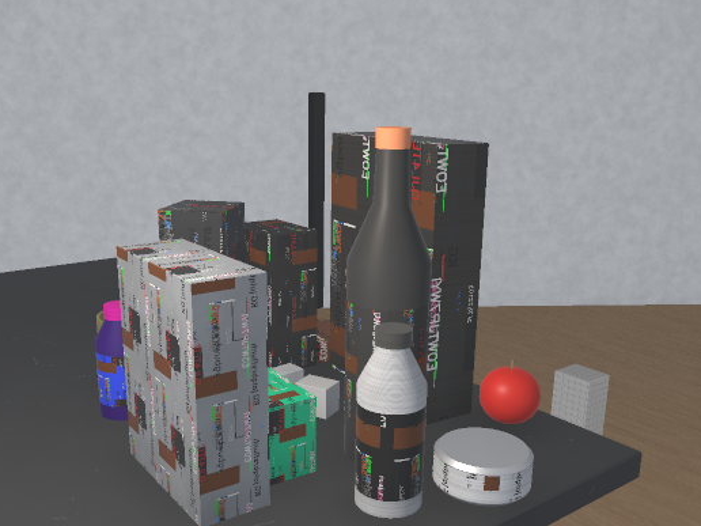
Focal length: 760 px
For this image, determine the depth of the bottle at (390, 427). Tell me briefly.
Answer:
It's 584 millimeters away.
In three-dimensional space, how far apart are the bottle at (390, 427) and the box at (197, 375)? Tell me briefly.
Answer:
They're about 154 millimeters apart.
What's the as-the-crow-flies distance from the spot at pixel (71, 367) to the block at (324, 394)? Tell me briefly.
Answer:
My estimate is 342 millimeters.
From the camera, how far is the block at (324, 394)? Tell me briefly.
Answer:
776 millimeters from the camera.
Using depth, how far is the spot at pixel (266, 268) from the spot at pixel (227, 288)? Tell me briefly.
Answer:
It comes to 324 millimeters.
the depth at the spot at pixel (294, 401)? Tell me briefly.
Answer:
The depth is 644 millimeters.
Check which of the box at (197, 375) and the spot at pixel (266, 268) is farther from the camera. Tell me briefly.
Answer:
The spot at pixel (266, 268) sits farther back.
